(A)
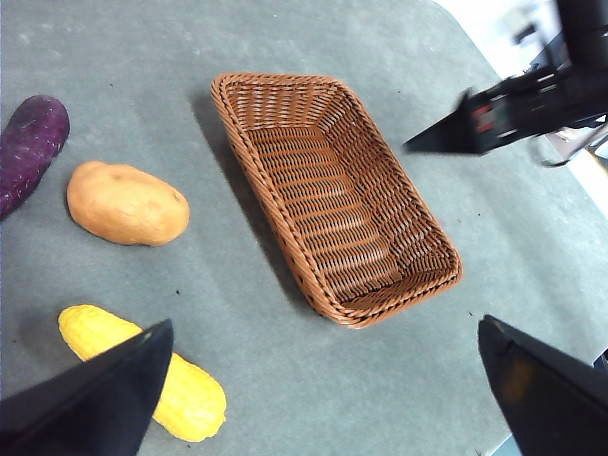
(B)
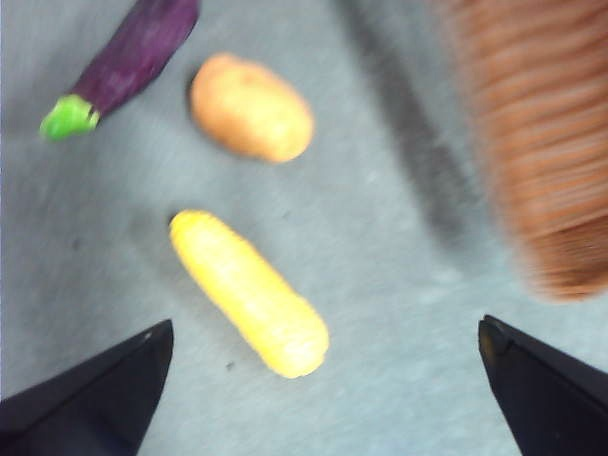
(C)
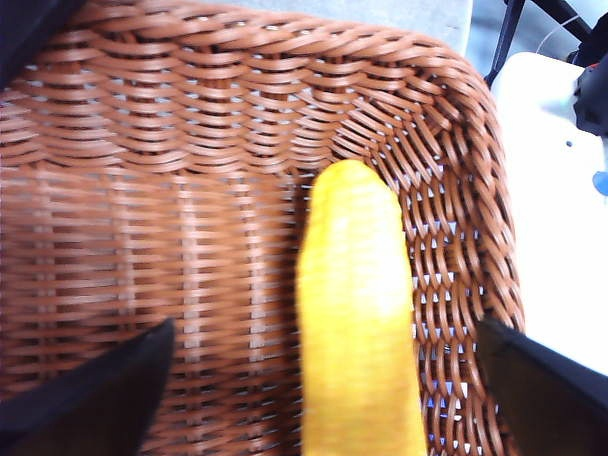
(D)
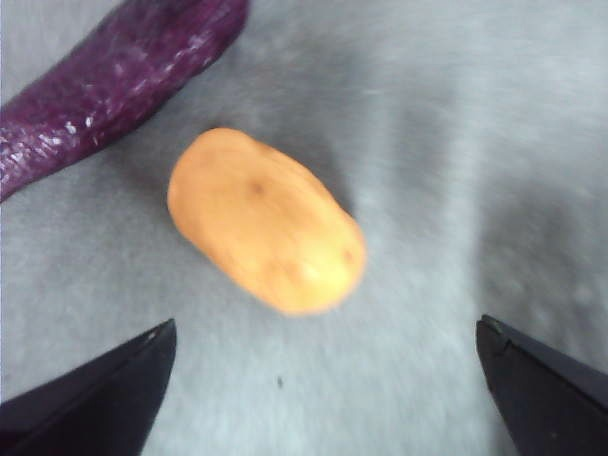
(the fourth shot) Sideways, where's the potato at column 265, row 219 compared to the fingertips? Just about 25 mm left.
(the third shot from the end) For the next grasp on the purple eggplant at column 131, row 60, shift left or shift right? Hmm, left.
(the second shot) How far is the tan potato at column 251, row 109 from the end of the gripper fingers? 223 mm away.
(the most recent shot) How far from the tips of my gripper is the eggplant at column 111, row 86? It measures 145 mm.
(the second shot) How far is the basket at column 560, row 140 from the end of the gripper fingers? It's 323 mm.
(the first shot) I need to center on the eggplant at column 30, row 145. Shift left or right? The answer is left.
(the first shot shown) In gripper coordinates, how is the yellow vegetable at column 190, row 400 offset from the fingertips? Should be 92 mm left, 137 mm down and 136 mm forward.
